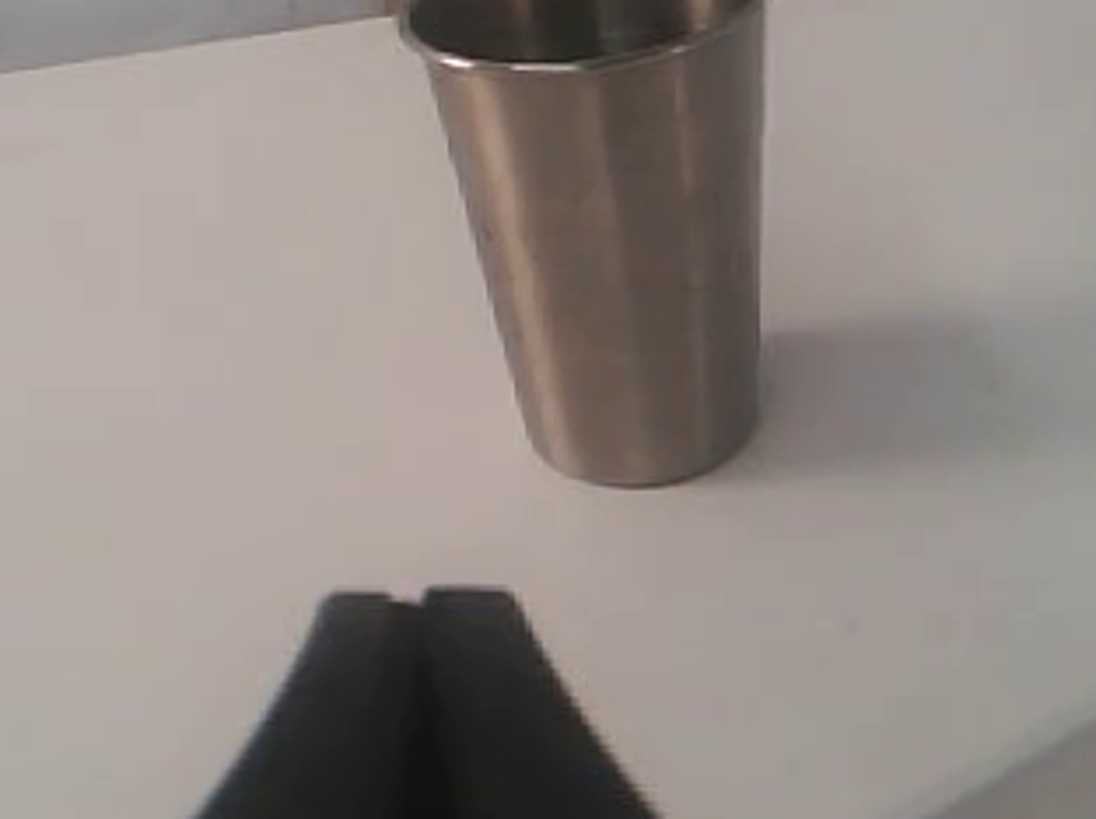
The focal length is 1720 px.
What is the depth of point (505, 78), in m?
0.374
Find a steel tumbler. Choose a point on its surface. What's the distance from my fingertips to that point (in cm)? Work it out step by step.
Where the fingertips would meet: pixel (410, 686), depth ≈ 12.0 cm
Steel tumbler: pixel (604, 197), depth ≈ 38.9 cm
Ahead = object depth - fingertip depth = 38.9 - 12.0 = 26.9 cm
Right of the fingertips ≈ 4.8 cm
Down from the fingertips ≈ -3.9 cm
Distance = √(ahead² + right² + down²) = √(26.9² + 4.8² + (-3.9)²) = 27.6 cm
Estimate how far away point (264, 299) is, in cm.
55.5
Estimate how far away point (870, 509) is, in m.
0.422
